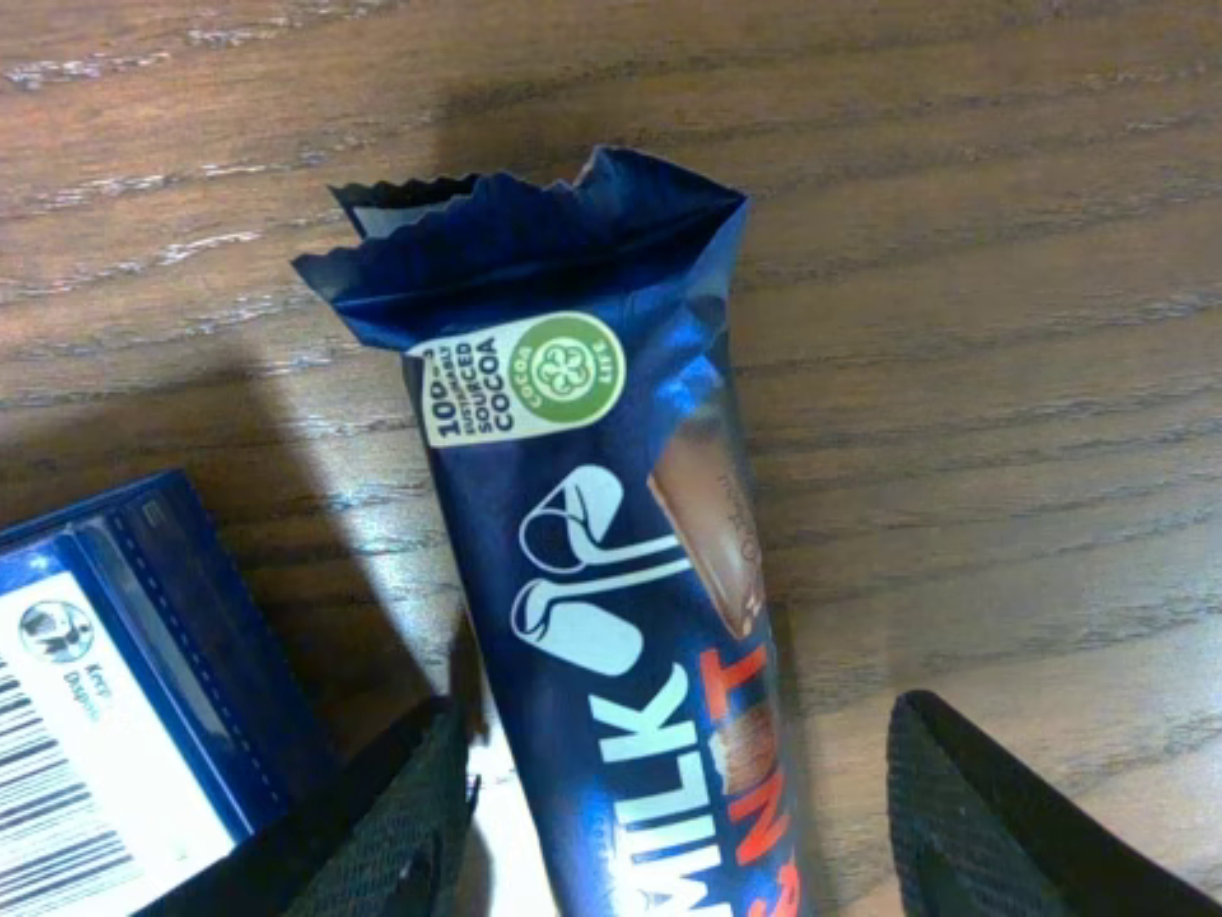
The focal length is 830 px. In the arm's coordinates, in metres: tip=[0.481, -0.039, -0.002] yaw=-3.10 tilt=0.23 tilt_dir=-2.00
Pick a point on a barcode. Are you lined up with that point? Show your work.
Barcode: pixel (36, 727)
Spot straight below the gripper: (665, 758)
Error right in the picture ≈ -0.058 m
Error up in the picture ≈ 0.014 m
Picture right, in the arm's axes = (cos(yaw), sin(yaw)) = (cos(-3.10), sin(-3.10)) = (-0.999, -0.042)
Picture up, in the arm's axes = (-sin(yaw), cos(yaw)) = (0.042, -0.999)
Move = error right * picture right + error up * picture up = -0.058 * (-0.999, -0.042) + 0.014 * (0.042, -0.999) = (0.059, -0.012) m
New position = tip + move = (0.481, -0.039) + (0.059, -0.012) = (0.540, -0.051) m
Length of the move = sqrt(0.059^2 + (-0.012)^2) = 0.060 m
Lined up (within 0.02 m)? 0.060 >= 0.02, so no
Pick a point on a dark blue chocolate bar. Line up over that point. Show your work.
Dark blue chocolate bar: pixel (599, 561)
Spot straight below the gripper: (665, 758)
Error right in the picture ≈ -0.008 m
Error up in the picture ≈ 0.028 m
Picture right, in the arm's axes = (cos(yaw), sin(yaw)) = (cos(-3.10), sin(-3.10)) = (-0.999, -0.042)
Picture up, in the arm's axes = (-sin(yaw), cos(yaw)) = (0.042, -0.999)
Move = error right * picture right + error up * picture up = -0.008 * (-0.999, -0.042) + 0.028 * (0.042, -0.999) = (0.009, -0.028) m
New position = tip + move = (0.481, -0.039) + (0.009, -0.028) = (0.490, -0.067) m
Length of the move = sqrt(0.009^2 + (-0.028)^2) = 0.029 m
Lined up to begin with (within 0.02 m)? 0.029 >= 0.02, so no
